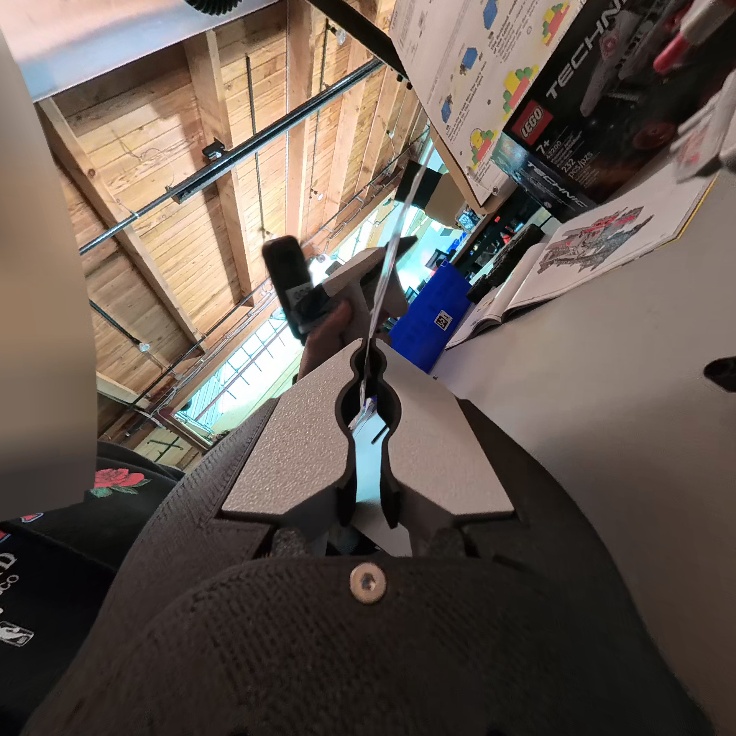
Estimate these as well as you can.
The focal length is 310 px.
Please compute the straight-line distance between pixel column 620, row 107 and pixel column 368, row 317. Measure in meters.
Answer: 0.31 m
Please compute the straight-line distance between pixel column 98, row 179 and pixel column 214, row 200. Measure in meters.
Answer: 1.60 m
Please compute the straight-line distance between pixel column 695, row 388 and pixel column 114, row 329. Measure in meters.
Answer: 4.75 m
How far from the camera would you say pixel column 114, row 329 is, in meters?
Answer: 3.66 m
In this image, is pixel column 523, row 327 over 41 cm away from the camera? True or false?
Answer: false
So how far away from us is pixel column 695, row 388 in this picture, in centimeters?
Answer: 11 cm
